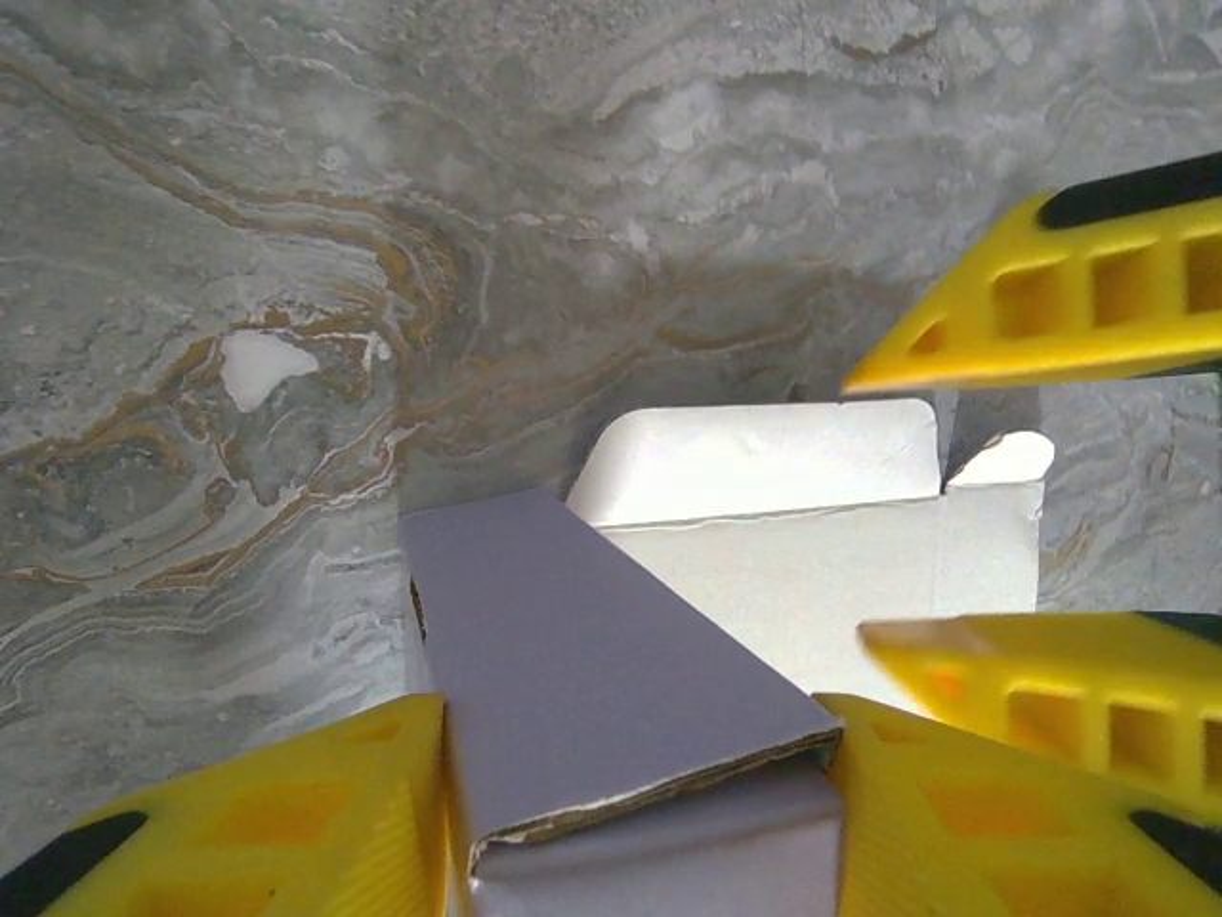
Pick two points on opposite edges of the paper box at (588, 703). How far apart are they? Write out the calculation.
Real size ≈ 4.4 cm
Endpoints: (447, 703), (816, 703)
Size in the image = 816 - 447 = 369 px
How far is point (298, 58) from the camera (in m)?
0.177
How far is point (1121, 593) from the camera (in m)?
0.299
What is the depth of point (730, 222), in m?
0.220
